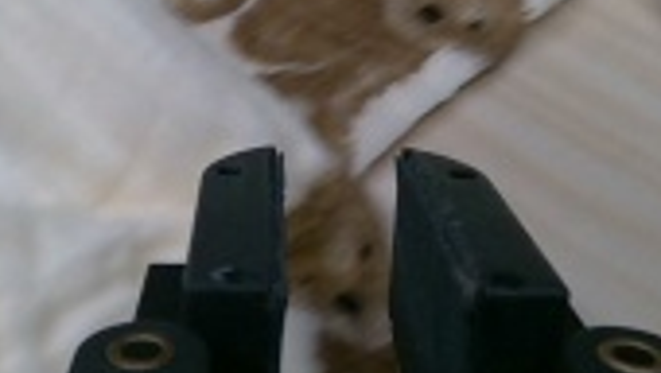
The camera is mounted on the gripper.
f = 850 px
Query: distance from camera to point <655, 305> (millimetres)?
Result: About 149 millimetres from the camera.
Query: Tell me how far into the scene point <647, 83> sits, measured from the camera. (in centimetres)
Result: The camera is 17.3 centimetres from point <647, 83>.
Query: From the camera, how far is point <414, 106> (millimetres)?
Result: About 169 millimetres.
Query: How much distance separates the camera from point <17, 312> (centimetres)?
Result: Its depth is about 13.4 centimetres.
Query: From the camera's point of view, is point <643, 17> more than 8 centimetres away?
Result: Yep
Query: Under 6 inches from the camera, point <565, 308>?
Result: Yep
